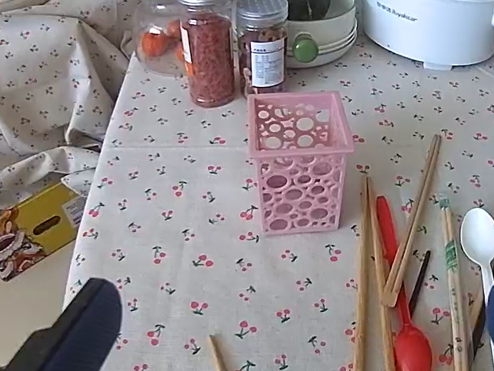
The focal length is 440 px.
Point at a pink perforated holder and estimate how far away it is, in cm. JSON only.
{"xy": [299, 134], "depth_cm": 38.8}
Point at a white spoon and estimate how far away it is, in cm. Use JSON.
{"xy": [477, 230], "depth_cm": 36.7}
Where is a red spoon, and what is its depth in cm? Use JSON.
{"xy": [410, 346], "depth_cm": 28.2}
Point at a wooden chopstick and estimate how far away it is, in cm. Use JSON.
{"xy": [394, 282], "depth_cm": 32.7}
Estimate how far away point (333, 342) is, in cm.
30.3
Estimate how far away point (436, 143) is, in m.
0.468
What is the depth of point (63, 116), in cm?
63.2
